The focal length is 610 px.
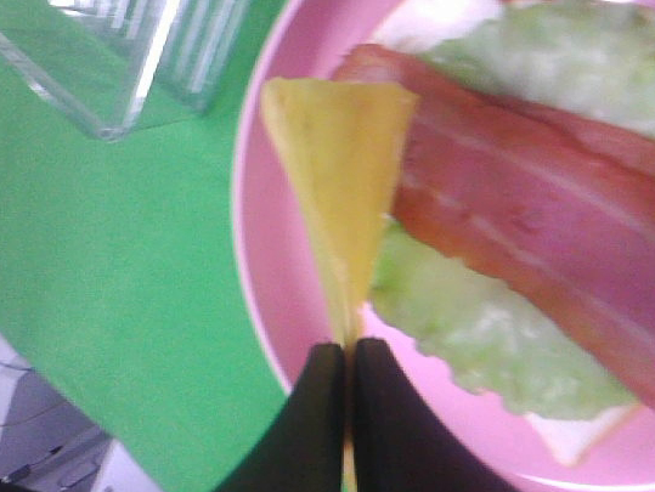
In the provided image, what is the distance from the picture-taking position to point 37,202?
34.5cm

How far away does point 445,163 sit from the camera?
0.171 metres

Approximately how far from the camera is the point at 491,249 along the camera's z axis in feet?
0.546

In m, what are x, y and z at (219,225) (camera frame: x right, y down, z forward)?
(-0.048, -0.009, 0.271)

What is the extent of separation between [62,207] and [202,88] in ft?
0.400

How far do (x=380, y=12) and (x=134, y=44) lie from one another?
13.5 cm

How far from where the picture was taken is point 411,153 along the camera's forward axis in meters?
0.177

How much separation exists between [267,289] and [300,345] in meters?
0.024

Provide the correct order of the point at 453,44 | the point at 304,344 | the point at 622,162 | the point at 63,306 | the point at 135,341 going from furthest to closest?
1. the point at 63,306
2. the point at 135,341
3. the point at 304,344
4. the point at 453,44
5. the point at 622,162

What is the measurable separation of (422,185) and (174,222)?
0.489 ft

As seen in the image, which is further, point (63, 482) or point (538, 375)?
point (63, 482)

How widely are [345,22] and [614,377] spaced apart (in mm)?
136

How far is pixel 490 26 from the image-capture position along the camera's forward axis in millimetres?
171

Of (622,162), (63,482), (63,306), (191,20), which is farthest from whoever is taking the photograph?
(63,482)

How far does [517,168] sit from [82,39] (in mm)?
234

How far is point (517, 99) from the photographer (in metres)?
0.166

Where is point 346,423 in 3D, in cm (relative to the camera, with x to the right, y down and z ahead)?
(0.3, 3.1, 10.8)

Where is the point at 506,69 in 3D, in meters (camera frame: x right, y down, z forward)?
(0.050, -0.049, 0.168)

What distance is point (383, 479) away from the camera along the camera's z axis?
0.245 feet

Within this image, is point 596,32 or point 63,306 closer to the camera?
point 596,32

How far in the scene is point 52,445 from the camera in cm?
107.2

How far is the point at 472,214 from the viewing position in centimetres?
16.9

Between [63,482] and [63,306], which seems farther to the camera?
[63,482]
